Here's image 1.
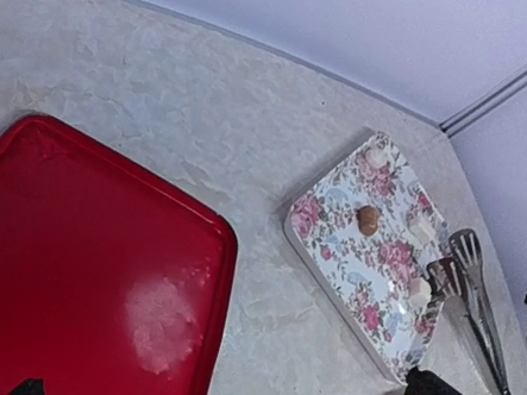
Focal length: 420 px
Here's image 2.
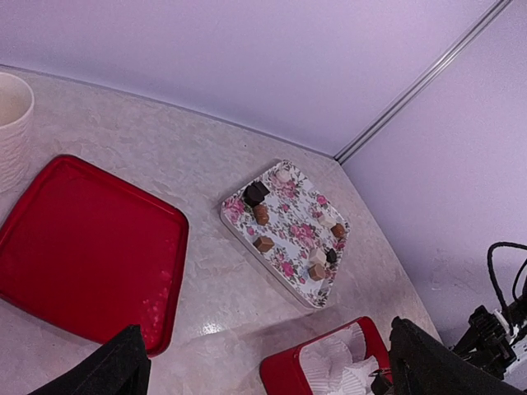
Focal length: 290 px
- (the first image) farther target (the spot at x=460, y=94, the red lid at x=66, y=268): The spot at x=460, y=94.
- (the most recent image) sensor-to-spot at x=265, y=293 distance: 37.2cm.
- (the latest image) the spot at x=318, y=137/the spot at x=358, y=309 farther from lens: The spot at x=318, y=137.
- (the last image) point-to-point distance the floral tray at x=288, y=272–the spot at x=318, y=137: 53.6cm.
